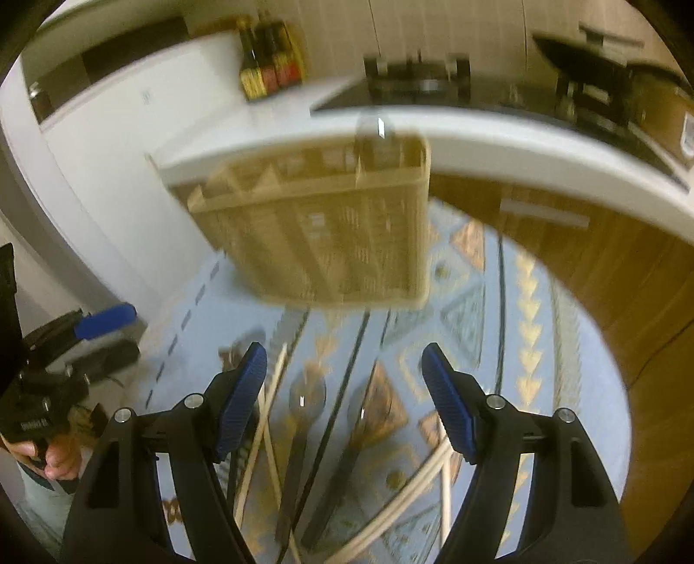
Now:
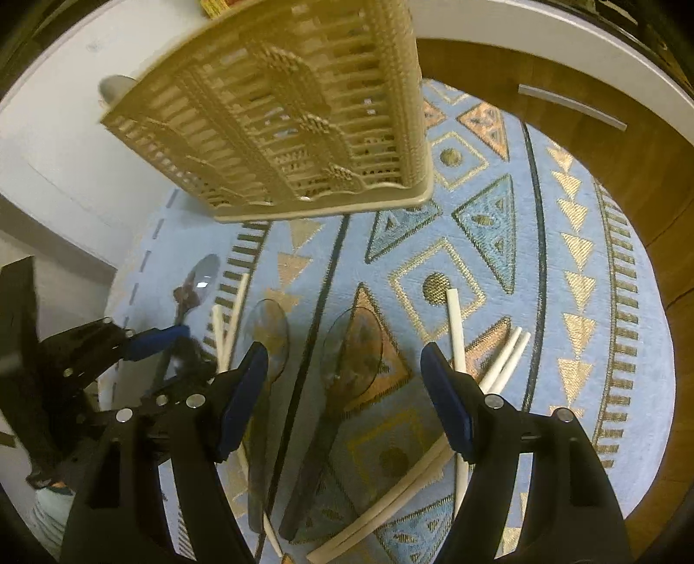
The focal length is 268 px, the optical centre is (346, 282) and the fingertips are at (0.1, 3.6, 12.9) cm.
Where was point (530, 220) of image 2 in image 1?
[495, 315]
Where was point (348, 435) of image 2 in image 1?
[364, 463]
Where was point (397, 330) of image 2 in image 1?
[401, 391]
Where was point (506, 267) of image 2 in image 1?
[475, 349]
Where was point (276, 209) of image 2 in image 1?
[315, 301]
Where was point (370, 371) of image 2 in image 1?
[381, 418]
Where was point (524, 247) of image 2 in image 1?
[489, 335]
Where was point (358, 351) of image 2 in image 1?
[373, 405]
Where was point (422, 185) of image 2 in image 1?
[421, 294]
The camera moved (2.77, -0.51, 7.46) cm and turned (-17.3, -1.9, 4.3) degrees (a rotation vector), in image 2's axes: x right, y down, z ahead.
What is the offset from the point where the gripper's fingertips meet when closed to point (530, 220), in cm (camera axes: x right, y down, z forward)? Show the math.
Same point in image 1: (495, 315)
Lens distortion: too large to triangulate
Estimated depth ≈ 13.8 cm
Right of the camera ≈ 11.8 cm
Down from the camera ≈ -4.0 cm
From the fingertips = (right, down, depth) - fingertips = (11.8, -4.0, 13.8) - (0.1, 3.6, 12.9) = (11.7, -7.6, 0.9) cm
If I closed now, would that point be between the fingertips? no
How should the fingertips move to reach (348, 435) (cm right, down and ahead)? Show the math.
Same point in image 1: (364, 463)
Lens distortion: too large to triangulate
Estimated depth ≈ 13.2 cm
Right of the camera ≈ 0.1 cm
Down from the camera ≈ 8.6 cm
From the fingertips = (right, down, depth) - fingertips = (0.1, 8.6, 13.2) - (0.1, 3.6, 12.9) = (0.0, 5.0, 0.3) cm
If I closed now, would that point be between the fingertips? no
